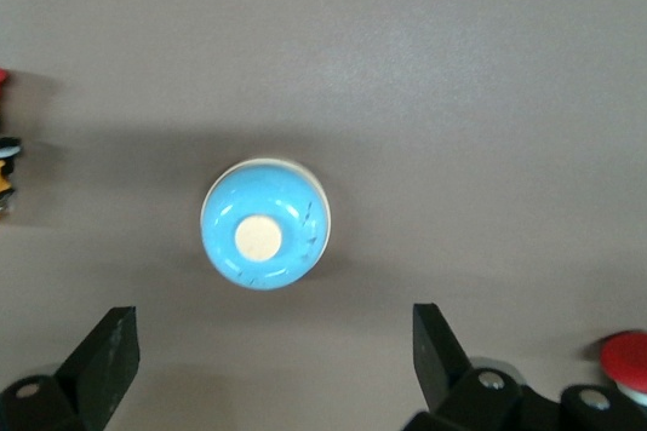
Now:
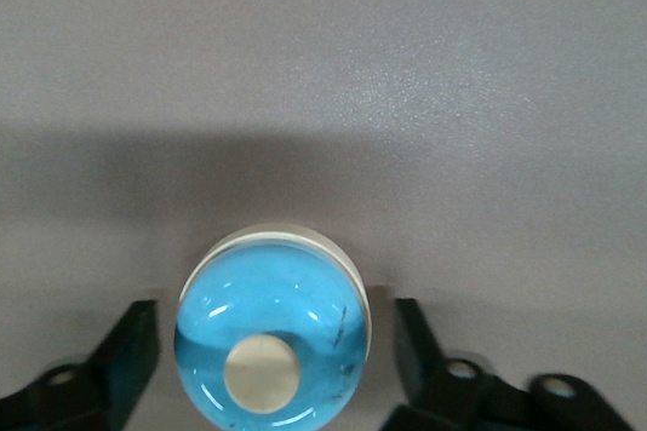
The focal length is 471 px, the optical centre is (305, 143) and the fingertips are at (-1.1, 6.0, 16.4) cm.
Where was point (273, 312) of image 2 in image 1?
[265, 203]
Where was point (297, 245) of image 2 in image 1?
[281, 166]
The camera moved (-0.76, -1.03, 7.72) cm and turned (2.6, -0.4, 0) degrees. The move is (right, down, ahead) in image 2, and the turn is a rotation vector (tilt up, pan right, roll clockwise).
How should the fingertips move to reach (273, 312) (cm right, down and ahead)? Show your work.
In image 1: (265, 203)
Lens distortion: small
Without the rotation = (265, 203) rotated by (-2.6, 0.4, 0) degrees = (268, 225)
Shift in y = 225 - 312 = -87 px
Pixels from centre = 225 - 143 = 82 px
Depth = (focal length * move down - pixels from centre * move ahead) / shift = (471 * (-1.03) - 82 * 7.72) / (-87) = (-485.13 - 633.04) / (-87) = -1118.17 / (-87) = 12.9 cm
Right of the camera = (x - centre x) * depth / focal length = (273 - 305) * 12.9 / 471 = -0.9 cm
Down from the camera = (y - centre y) * depth / focal length = (312 - 143) * 12.9 / 471 = 4.6 cm
From the fingertips = (right, down, depth) - fingertips = (-0.9, 4.6, 12.9) - (-1.1, 6.0, 16.4) = (0.2, -1.4, -3.5) cm
Between the fingers? maybe
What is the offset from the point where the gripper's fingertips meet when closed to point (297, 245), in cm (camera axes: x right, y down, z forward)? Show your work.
In image 1: (281, 166)
Lens distortion: small
Without the rotation = (281, 166) rotated by (-2.6, 0.4, 0) degrees = (284, 187)
Shift in y = 187 - 245 = -58 px
Pixels from centre = 187 - 143 = 44 px
Depth = (focal length * move down - pixels from centre * move ahead) / shift = (471 * (-1.03) - 44 * 7.72) / (-58) = (-485.13 - 339.68) / (-58) = -824.81 / (-58) = 14.2 cm
Right of the camera = (x - centre x) * depth / focal length = (297 - 305) * 14.2 / 471 = -0.2 cm
Down from the camera = (y - centre y) * depth / focal length = (245 - 143) * 14.2 / 471 = 3.1 cm
From the fingertips = (right, down, depth) - fingertips = (-0.2, 3.1, 14.2) - (-1.1, 6.0, 16.4) = (0.9, -2.9, -2.2) cm
Between the fingers? no
